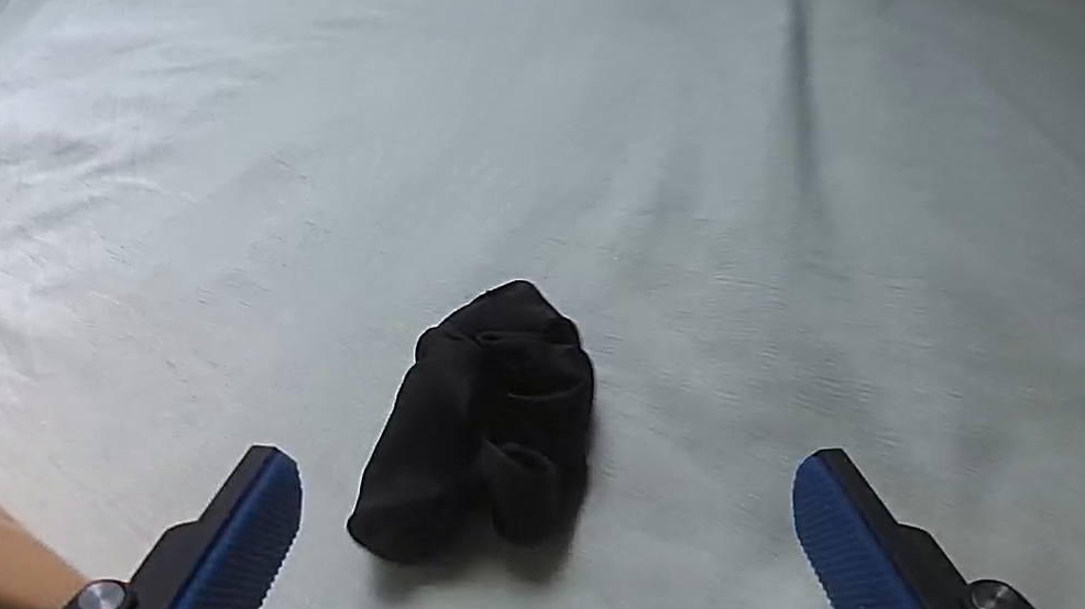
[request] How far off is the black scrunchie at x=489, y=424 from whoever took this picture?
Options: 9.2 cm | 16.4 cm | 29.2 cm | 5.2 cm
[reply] 16.4 cm
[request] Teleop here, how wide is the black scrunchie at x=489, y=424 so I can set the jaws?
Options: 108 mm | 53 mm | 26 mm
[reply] 53 mm
